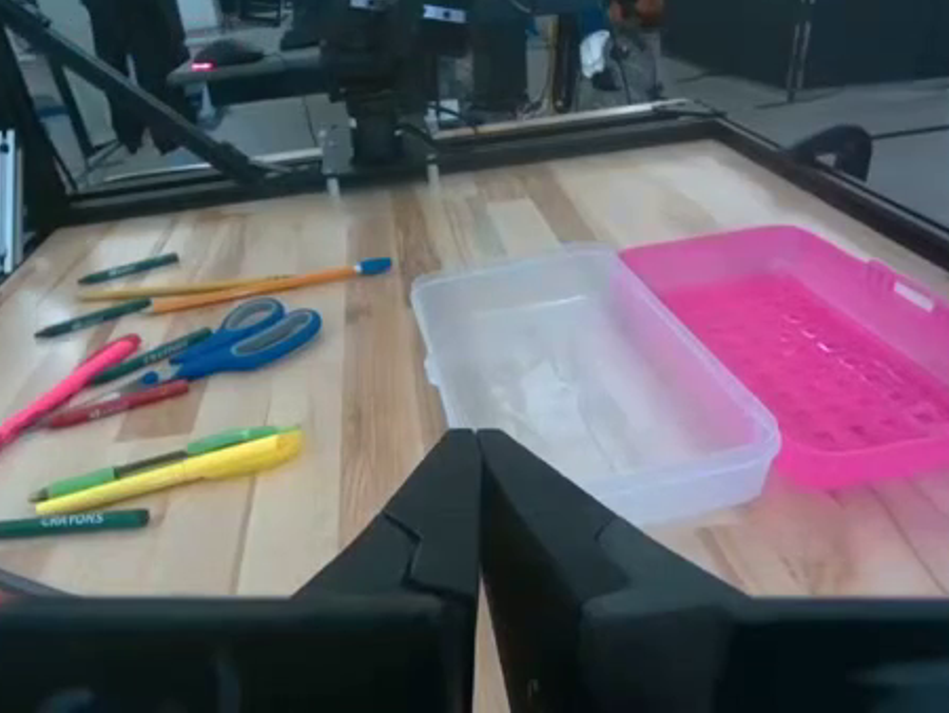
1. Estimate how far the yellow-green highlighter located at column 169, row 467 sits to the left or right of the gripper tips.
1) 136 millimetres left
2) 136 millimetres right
1) 136 millimetres left
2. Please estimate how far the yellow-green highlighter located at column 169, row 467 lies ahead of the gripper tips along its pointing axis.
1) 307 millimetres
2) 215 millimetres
2) 215 millimetres
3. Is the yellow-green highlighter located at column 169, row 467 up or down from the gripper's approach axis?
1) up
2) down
2) down
